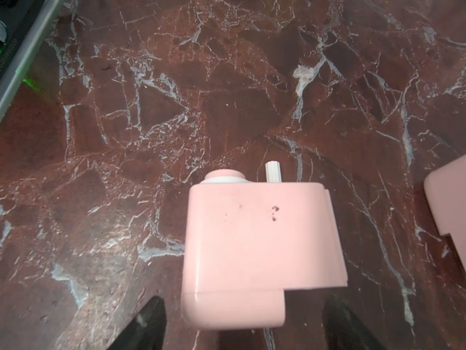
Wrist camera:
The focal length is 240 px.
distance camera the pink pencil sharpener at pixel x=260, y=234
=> About 4.6 inches from the camera.
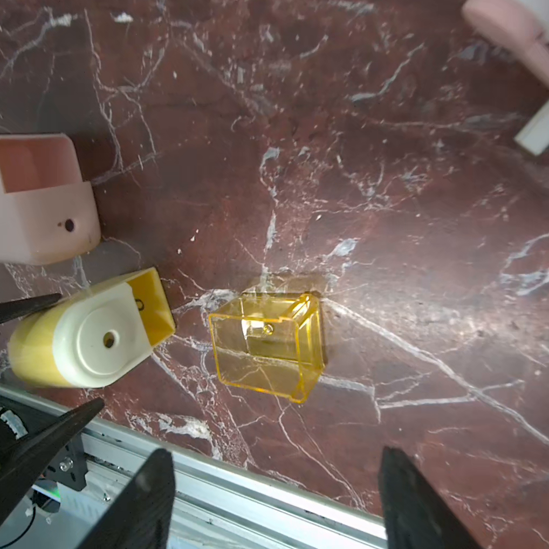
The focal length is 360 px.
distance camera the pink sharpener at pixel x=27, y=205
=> About 8.8 inches from the camera.
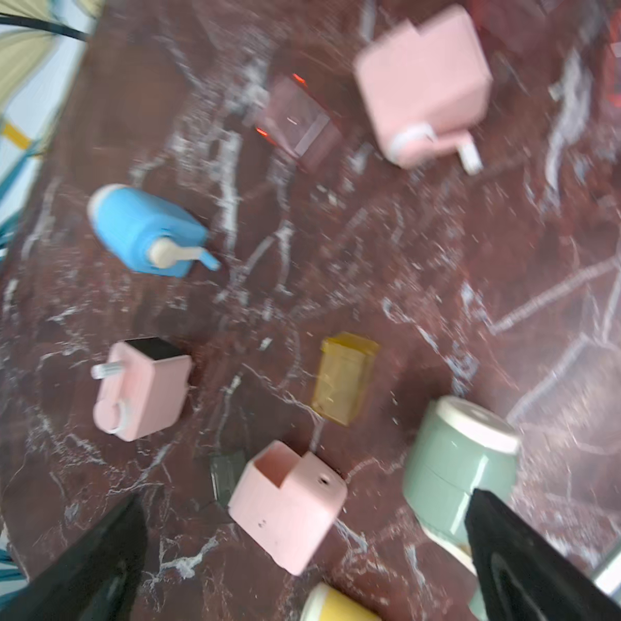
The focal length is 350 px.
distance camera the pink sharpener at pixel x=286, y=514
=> About 10.7 inches from the camera.
